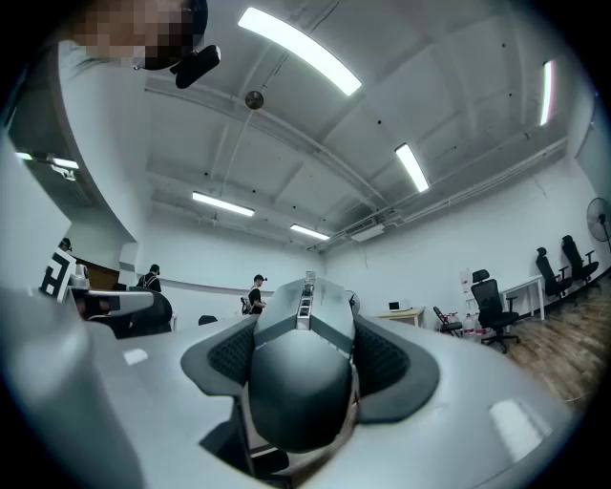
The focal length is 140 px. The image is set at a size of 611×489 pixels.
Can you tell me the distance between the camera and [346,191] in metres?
3.437

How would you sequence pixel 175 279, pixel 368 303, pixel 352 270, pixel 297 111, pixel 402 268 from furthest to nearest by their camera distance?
pixel 352 270 → pixel 368 303 → pixel 402 268 → pixel 175 279 → pixel 297 111

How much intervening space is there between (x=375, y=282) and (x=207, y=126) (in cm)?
552.1

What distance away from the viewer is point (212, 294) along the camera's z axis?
3319 mm

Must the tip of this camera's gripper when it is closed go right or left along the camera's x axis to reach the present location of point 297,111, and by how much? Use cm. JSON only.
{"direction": "left", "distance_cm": 11.0}

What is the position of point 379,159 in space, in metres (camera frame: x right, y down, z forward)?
(1.611, -1.852, 2.635)

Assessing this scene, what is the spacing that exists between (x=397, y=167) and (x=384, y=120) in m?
1.203

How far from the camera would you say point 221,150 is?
2.194m

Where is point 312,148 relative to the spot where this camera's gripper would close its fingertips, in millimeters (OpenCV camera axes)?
(154, -1844, 2278)

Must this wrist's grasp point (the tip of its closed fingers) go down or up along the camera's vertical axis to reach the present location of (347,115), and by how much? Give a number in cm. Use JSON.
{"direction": "up", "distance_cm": 215.2}

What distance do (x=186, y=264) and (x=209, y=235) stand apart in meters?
1.010

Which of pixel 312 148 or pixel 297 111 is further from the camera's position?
pixel 312 148

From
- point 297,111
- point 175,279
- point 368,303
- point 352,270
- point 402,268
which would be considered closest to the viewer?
point 297,111

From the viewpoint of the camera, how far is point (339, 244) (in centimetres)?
569.0

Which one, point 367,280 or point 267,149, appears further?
point 367,280

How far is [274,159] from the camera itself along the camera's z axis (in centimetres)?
253.9

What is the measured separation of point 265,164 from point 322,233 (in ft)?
7.545

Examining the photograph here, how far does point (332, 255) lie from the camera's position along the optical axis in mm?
5858

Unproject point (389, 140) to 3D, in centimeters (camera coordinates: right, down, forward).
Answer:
(166.6, -205.7, 224.3)

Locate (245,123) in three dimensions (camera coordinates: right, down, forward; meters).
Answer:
(-0.742, -1.528, 1.424)

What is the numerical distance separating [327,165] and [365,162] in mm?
868

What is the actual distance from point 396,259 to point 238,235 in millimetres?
4795

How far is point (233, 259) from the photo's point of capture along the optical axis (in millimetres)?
3927

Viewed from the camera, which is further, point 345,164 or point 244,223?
point 244,223

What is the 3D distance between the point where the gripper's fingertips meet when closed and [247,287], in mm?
4361

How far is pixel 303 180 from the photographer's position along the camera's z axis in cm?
310.5

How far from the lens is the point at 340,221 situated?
4668 millimetres
